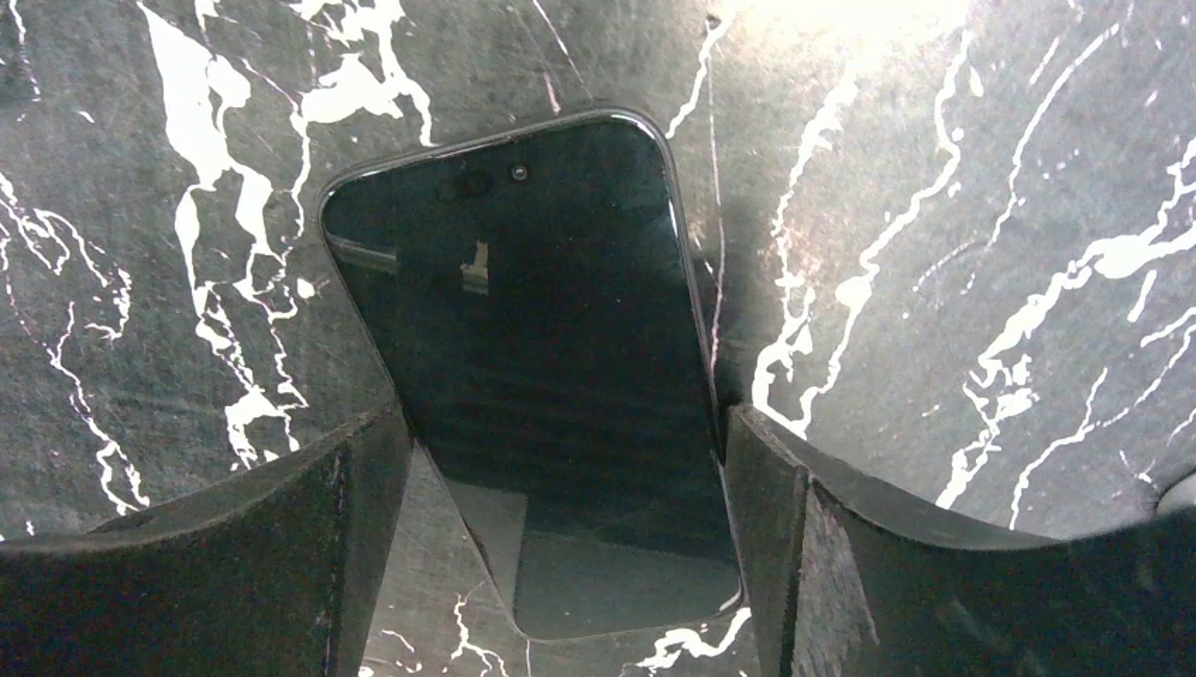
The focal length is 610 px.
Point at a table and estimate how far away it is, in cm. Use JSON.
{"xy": [903, 282], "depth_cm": 13.4}
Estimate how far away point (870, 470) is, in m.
0.159
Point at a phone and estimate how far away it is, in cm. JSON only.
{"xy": [543, 382], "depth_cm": 13.9}
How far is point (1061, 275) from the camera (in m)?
0.132
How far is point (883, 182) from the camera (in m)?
0.123
